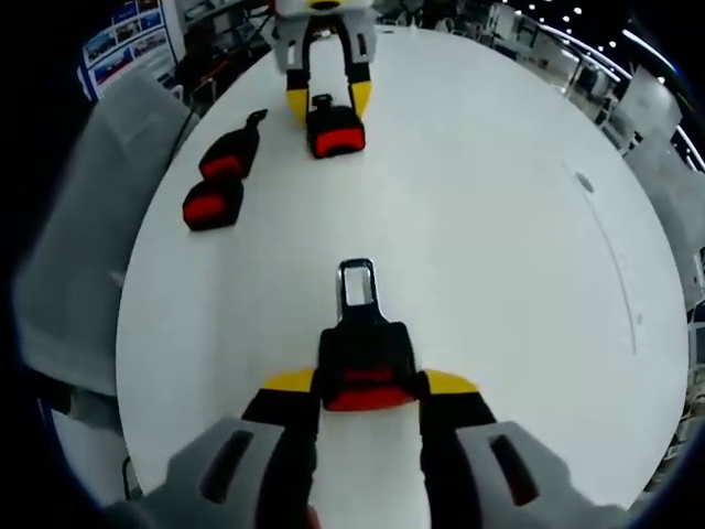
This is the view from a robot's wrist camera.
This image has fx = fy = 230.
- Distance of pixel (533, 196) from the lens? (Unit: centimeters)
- approx. 18.6 cm
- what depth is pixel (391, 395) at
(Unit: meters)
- approx. 0.103 m
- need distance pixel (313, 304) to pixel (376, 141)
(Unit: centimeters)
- approx. 17.4 cm
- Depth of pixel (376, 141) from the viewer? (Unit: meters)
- approx. 0.213 m
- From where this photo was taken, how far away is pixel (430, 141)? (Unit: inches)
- approx. 8.5 in
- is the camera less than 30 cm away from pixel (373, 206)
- yes
